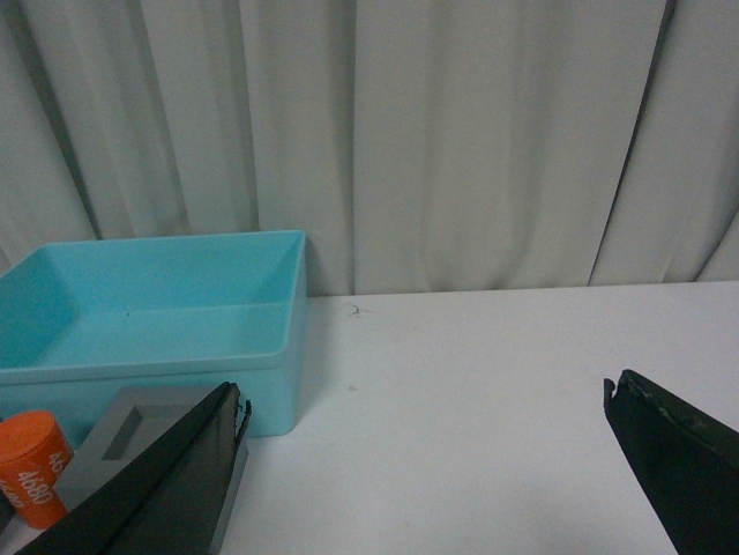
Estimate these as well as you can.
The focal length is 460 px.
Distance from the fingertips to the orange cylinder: 335 mm.
